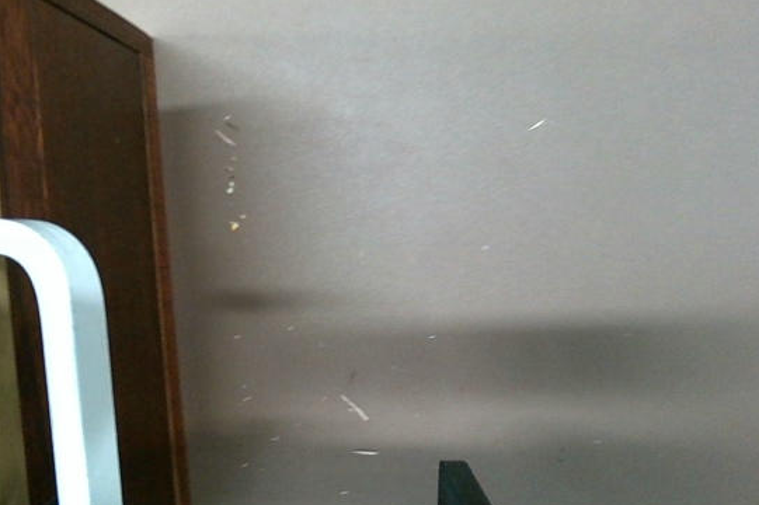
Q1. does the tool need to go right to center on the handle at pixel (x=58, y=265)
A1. no

